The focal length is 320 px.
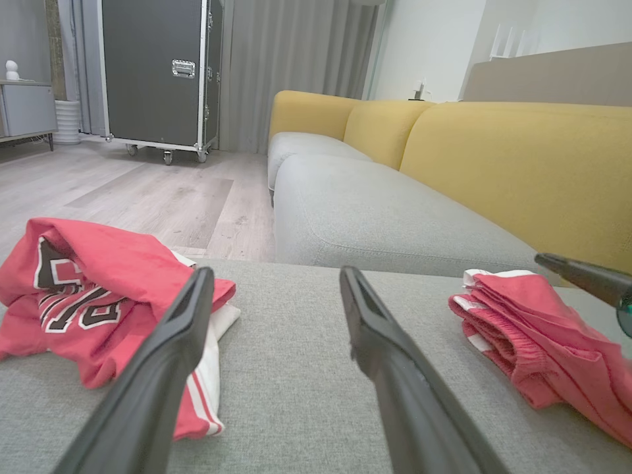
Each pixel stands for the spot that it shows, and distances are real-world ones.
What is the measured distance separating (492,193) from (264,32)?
302.0 centimetres

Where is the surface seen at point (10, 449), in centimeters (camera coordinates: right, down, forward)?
(-16.7, 11.8, 14.6)

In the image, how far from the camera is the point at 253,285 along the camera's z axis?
1.157 feet

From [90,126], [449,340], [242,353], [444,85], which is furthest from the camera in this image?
[90,126]

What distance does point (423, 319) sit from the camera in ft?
1.12

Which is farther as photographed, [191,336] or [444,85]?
[444,85]

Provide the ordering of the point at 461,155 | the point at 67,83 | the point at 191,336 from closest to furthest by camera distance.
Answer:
the point at 191,336, the point at 461,155, the point at 67,83

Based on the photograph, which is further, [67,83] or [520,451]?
[67,83]

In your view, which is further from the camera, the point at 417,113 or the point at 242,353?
the point at 417,113

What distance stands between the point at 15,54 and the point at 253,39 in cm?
201.9

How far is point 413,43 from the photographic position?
2.44 m

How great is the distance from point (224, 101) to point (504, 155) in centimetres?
299.8

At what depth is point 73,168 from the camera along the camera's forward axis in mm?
1930

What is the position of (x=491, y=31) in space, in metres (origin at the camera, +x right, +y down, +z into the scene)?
(0.865, -1.021, 1.716)

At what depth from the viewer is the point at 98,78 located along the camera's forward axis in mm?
2951

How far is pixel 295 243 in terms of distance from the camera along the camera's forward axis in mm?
717

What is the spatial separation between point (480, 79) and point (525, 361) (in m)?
1.82

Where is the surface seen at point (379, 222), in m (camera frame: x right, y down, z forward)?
(0.134, -0.031, 0.717)

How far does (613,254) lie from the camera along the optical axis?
694 mm

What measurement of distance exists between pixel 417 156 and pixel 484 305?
1347 millimetres

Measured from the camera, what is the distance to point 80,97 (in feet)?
9.89

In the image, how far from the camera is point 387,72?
2.90 m

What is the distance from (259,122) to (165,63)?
1380 millimetres
